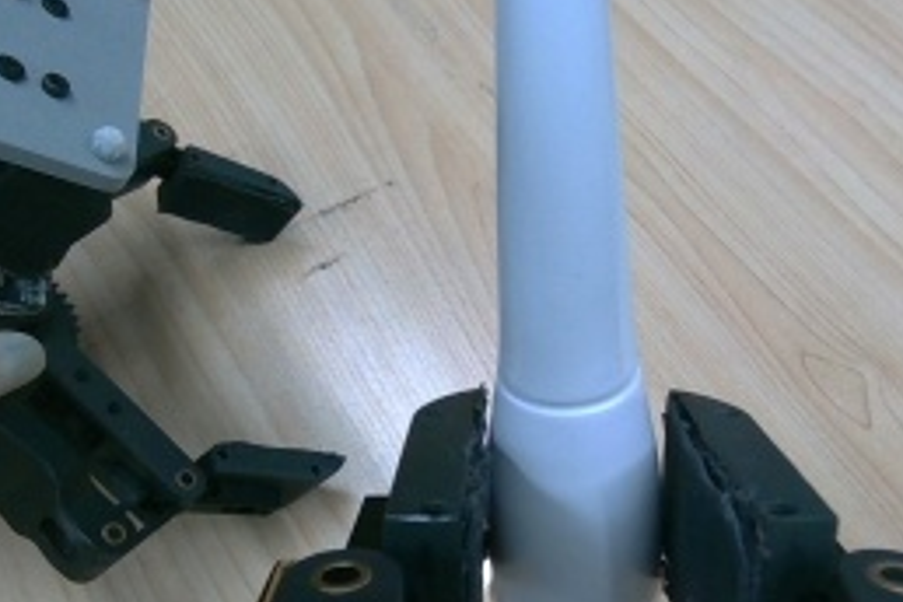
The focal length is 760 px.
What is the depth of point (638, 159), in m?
0.282
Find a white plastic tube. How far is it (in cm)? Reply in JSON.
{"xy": [568, 414], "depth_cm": 8.2}
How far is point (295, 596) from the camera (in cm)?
6.7
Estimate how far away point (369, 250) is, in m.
0.266
